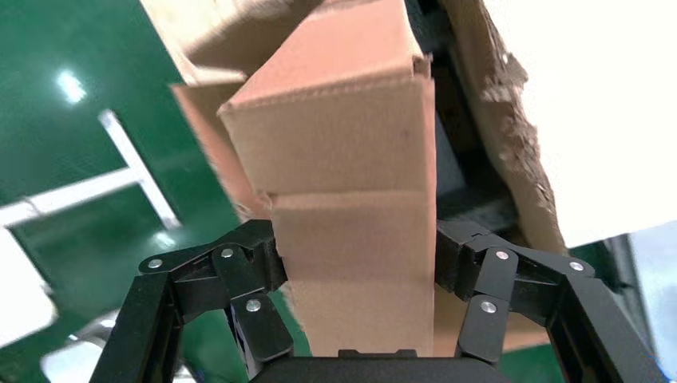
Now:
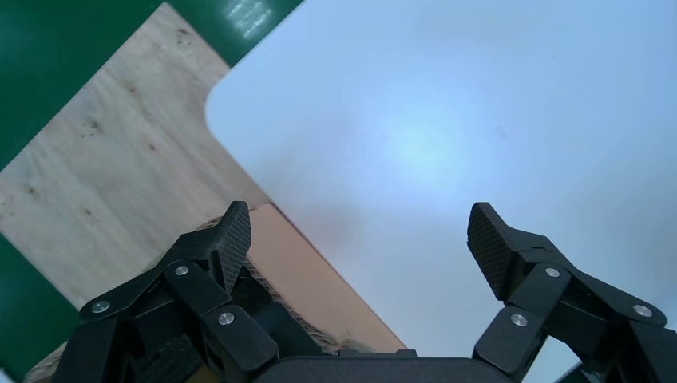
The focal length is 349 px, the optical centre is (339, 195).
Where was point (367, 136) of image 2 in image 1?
out of view
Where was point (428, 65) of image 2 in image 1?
out of view
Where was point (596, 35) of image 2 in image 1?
out of view
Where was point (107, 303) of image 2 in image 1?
on the gripper
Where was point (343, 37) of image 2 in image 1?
out of view
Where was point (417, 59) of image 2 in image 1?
out of view
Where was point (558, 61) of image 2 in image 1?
out of view
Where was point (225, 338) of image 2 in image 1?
on the gripper
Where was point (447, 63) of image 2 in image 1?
out of view
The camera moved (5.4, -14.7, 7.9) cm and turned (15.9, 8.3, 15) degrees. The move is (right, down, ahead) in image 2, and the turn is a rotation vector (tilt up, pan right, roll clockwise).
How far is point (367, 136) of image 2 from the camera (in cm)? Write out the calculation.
In image 1: out of view, so can't triangulate
Depth ≈ 40.6 cm
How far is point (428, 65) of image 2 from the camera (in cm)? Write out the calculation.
In image 1: out of view, so can't triangulate
Depth ≈ 39.2 cm
